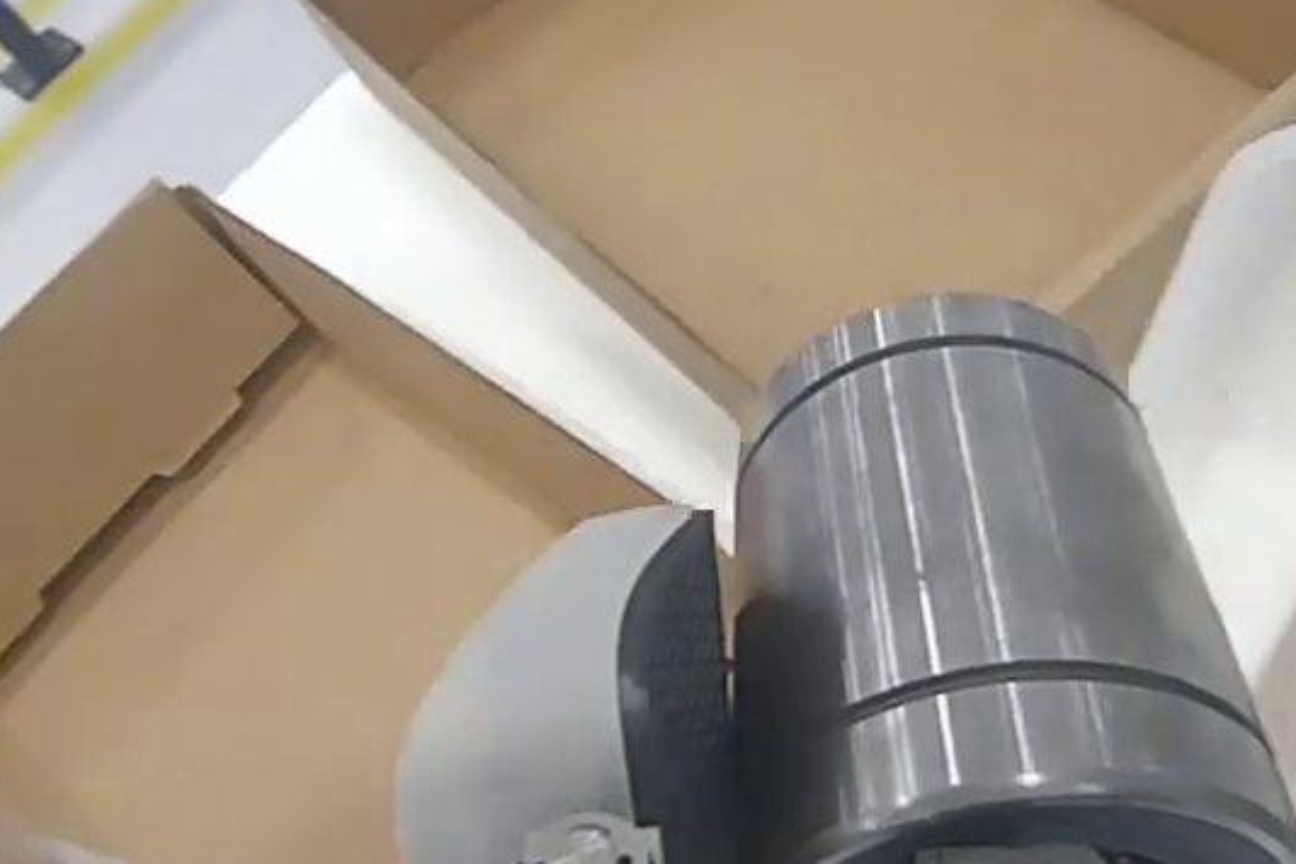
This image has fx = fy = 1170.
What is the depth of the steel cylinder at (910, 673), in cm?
11.2
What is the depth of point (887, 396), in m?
0.123
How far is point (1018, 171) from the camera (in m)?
0.384
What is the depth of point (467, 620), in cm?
35.9
